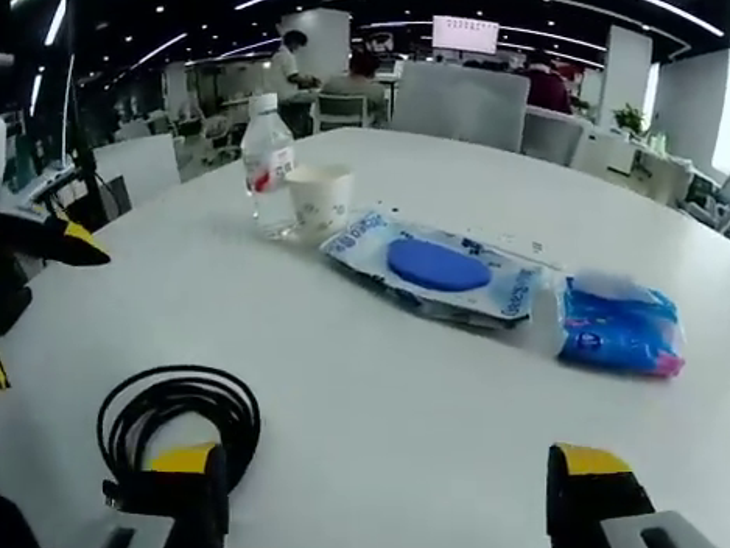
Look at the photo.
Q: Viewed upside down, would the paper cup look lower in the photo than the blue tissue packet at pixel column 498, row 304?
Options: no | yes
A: yes
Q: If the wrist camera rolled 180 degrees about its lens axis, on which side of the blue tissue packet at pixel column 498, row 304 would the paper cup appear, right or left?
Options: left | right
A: right
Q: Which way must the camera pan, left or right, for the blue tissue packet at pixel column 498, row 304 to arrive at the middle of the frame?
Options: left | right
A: right
